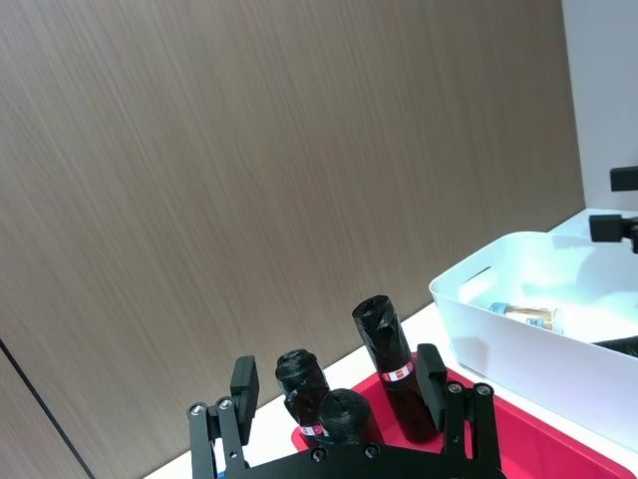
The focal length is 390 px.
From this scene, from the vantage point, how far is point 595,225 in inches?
10.39

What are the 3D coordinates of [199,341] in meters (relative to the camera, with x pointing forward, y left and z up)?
(0.524, 0.162, -0.143)

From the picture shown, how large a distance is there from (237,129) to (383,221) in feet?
0.866

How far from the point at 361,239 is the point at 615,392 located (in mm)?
363

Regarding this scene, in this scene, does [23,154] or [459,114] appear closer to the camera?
[23,154]

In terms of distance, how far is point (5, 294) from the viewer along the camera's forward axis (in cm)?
42.5

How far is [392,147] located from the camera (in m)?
0.614

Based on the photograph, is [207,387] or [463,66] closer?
[207,387]

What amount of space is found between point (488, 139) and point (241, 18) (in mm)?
462

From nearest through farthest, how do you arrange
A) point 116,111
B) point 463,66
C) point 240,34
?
point 116,111 → point 240,34 → point 463,66

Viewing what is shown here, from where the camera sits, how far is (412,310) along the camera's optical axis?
67.6 centimetres

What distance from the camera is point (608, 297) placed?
19.31 inches

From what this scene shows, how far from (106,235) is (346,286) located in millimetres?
340

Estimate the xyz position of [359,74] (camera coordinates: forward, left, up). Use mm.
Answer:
(574, -57, 234)

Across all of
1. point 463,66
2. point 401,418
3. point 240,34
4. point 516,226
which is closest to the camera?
point 401,418

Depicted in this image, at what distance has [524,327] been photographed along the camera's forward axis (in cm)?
37.7

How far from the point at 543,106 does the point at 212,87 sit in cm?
62.1

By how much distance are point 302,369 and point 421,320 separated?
348 mm

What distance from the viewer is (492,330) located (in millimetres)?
422

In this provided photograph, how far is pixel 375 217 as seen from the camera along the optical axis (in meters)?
0.619

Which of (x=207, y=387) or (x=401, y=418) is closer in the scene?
(x=401, y=418)

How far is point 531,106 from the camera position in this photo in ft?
2.407

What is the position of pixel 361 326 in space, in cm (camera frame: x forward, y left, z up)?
(39.7, -4.1, -9.3)
